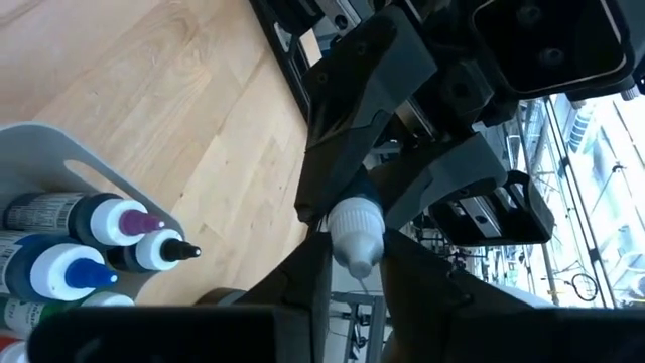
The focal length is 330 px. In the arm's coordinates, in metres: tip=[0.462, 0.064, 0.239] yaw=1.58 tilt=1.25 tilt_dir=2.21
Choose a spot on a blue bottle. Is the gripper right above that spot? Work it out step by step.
Blue bottle: pixel (54, 270)
Where the gripper would land: (79, 245)
Error right in the image ~ -0.008 m
Error up in the image ~ -0.013 m
Image right, in the arm's axes = (cos(yaw), sin(yaw)) = (cos(1.58), sin(1.58)) = (-0.009, 1.000)
Image up, in the arm's axes = (-sin(yaw), cos(yaw)) = (-1.000, -0.009)
Move = error right * image right + error up * image up = -0.008 * (-0.009, 1.000) + (-0.013) * (-1.000, -0.009) = (0.013, -0.008) m
New position = tip + move = (0.462, 0.064) + (0.013, -0.008) = (0.475, 0.056) m
Length of the move = sqrt(0.013**2 + (-0.008)**2) = 0.015 m
Lined up (within 0.02 m)? 0.015 < 0.02, so yes
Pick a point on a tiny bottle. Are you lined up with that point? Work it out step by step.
Tiny bottle: pixel (23, 314)
Where the gripper would land: (79, 245)
Error right in the image ~ 0.012 m (measured in the arm's xy plane; from this camera angle, the point appears left of the landing spot)
Error up in the image ~ -0.038 m
Image right, in the arm's axes = (cos(yaw), sin(yaw)) = (cos(1.58), sin(1.58)) = (-0.009, 1.000)
Image up, in the arm's axes = (-sin(yaw), cos(yaw)) = (-1.000, -0.009)
Move = error right * image right + error up * image up = 0.012 * (-0.009, 1.000) + (-0.038) * (-1.000, -0.009) = (0.038, 0.012) m
New position = tip + move = (0.462, 0.064) + (0.038, 0.012) = (0.500, 0.076) m
Length of the move = sqrt(0.038**2 + 0.012**2) = 0.040 m
Lined up (within 0.02 m)? 0.040 >= 0.02, so no
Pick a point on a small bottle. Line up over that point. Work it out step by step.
Small bottle: pixel (106, 220)
Where the gripper would land: (79, 245)
Error right in the image ~ 0.011 m
Error up in the image ~ 0.014 m
Image right, in the arm's axes = (cos(yaw), sin(yaw)) = (cos(1.58), sin(1.58)) = (-0.009, 1.000)
Image up, in the arm's axes = (-sin(yaw), cos(yaw)) = (-1.000, -0.009)
Move = error right * image right + error up * image up = 0.011 * (-0.009, 1.000) + 0.014 * (-1.000, -0.009) = (-0.014, 0.011) m
New position = tip + move = (0.462, 0.064) + (-0.014, 0.011) = (0.448, 0.075) m
Length of the move = sqrt((-0.014)**2 + 0.011**2) = 0.018 m
Lined up before moving (within 0.02 m)? 0.018 < 0.02, so yes
